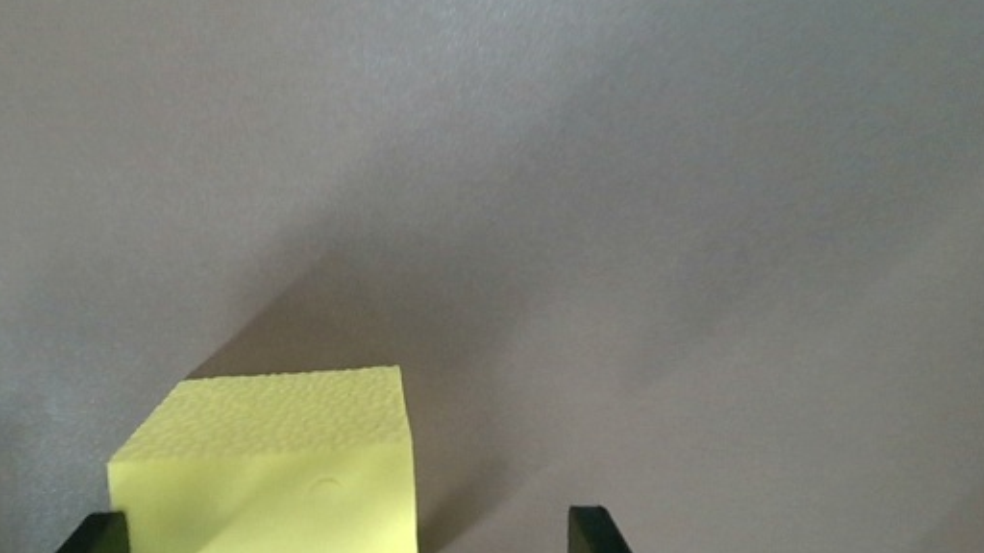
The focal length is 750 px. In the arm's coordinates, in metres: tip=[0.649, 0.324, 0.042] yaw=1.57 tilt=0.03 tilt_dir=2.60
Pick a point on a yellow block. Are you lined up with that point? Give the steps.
Yellow block: at (275, 550)
Going straight down, the gripper lands at: (349, 523)
Gap right in the image ≈ -0.014 m
Gap up in the image ≈ 0.002 m
Image right, in the arm's axes = (cos(yaw), sin(yaw)) = (cos(1.57), sin(1.57)) = (0.001, 1.000)
Image up, in the arm's axes = (-sin(yaw), cos(yaw)) = (-1.000, 0.001)
Move = gap right × image right + gap up × image up = -0.014 × (0.001, 1.000) + 0.002 × (-1.000, 0.001) = (-0.002, -0.014) m
New position = tip + move = (0.649, 0.324) + (-0.002, -0.014) = (0.647, 0.310) m
Distance to move = √((-0.002)² + (-0.014)²) = 0.014 m
Lined up (within 0.02 m)? 0.014 < 0.02, so yes
